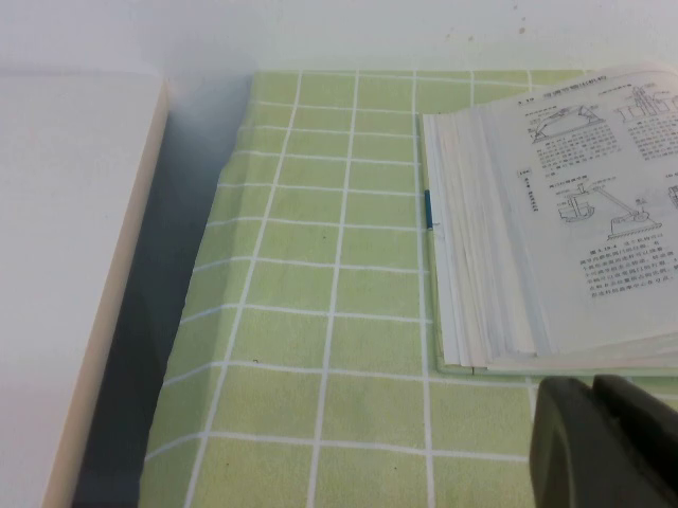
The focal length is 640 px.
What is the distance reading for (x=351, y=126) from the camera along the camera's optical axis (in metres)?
0.523

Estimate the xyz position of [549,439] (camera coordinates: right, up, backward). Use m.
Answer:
(0.034, -0.029, -0.103)

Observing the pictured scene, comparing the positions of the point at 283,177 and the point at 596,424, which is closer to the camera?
the point at 596,424

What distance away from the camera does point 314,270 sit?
389 mm

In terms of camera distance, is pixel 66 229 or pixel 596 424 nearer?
pixel 596 424

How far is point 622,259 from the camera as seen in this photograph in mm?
355

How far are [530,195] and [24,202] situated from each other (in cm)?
34.4

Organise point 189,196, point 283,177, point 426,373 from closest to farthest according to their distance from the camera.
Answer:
1. point 426,373
2. point 283,177
3. point 189,196

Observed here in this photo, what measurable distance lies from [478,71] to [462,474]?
40.4 cm

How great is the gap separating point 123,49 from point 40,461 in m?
0.397

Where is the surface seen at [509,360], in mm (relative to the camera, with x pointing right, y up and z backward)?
(88, -50, -326)

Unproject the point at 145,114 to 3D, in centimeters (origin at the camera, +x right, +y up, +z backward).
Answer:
(-16.0, 12.5, -54.2)

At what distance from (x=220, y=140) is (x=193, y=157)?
3.6 cm

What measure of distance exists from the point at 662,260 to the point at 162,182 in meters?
0.485

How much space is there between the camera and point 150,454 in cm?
30.3

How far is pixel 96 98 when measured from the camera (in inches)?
22.12

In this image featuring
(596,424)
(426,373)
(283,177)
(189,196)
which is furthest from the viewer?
(189,196)

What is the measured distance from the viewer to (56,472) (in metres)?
0.295

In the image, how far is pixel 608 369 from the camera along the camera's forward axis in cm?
32.0

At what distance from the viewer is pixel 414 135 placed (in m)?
0.511

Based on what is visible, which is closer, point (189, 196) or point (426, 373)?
point (426, 373)

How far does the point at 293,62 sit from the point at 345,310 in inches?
11.92

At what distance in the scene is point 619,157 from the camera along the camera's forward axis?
0.416 m
